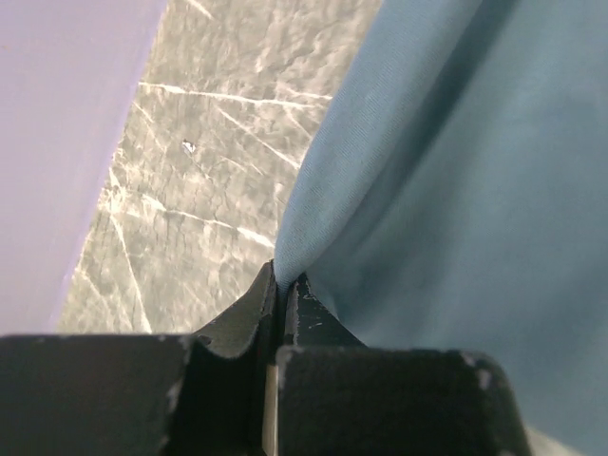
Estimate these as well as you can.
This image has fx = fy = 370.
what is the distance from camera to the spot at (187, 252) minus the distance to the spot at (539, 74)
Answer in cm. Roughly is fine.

Around 15 cm.

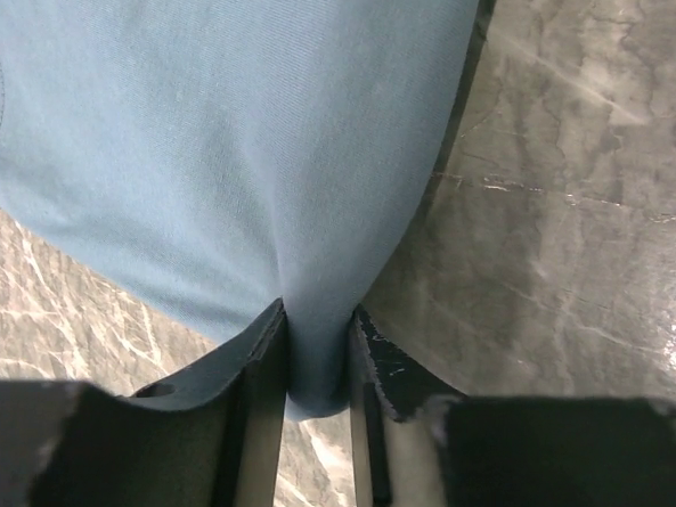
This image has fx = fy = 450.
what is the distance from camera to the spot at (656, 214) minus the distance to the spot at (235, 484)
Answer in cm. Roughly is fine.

Around 3 cm.

